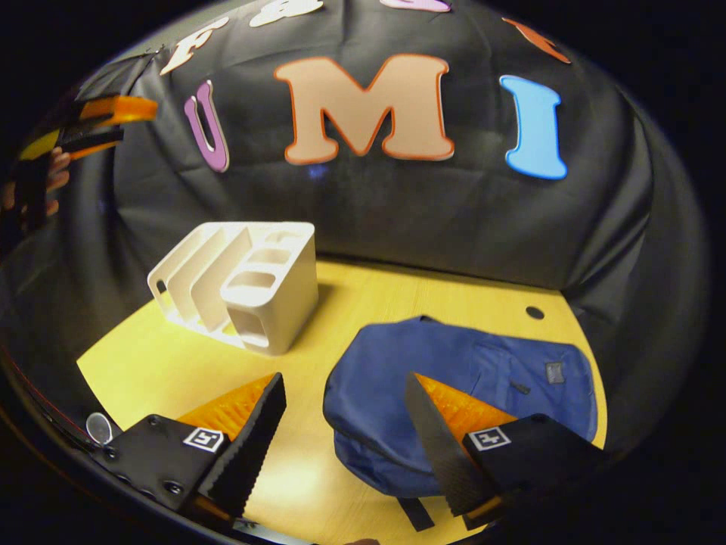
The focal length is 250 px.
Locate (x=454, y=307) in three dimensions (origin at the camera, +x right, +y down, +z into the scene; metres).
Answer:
(0.206, 0.087, 0.508)

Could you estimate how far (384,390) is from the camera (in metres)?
0.254

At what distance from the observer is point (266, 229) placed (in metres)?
0.493

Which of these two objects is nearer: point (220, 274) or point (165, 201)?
point (220, 274)

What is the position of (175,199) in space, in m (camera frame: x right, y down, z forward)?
(-0.609, -0.280, 0.586)

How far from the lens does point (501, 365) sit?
0.288m

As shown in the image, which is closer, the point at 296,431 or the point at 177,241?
the point at 296,431

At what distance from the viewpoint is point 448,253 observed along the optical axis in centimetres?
56.8

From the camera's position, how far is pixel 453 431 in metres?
0.073

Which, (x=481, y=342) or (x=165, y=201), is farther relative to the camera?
(x=165, y=201)

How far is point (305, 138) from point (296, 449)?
61.8cm

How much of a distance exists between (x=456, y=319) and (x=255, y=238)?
486mm

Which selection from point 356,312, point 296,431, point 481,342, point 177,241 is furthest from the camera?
point 177,241

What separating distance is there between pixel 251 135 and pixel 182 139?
0.268 metres

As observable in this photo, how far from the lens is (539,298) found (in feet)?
1.750

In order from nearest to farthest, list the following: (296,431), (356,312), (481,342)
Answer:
(296,431), (481,342), (356,312)

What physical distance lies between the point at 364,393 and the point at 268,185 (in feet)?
1.778

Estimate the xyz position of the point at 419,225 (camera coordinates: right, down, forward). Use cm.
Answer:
(13.0, -12.1, 53.6)

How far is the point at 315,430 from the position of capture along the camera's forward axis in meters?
0.249

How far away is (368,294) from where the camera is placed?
0.556m

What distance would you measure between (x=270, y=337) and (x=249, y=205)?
42.8 centimetres

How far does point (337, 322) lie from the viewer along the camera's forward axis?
461 mm

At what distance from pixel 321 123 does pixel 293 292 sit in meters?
0.389
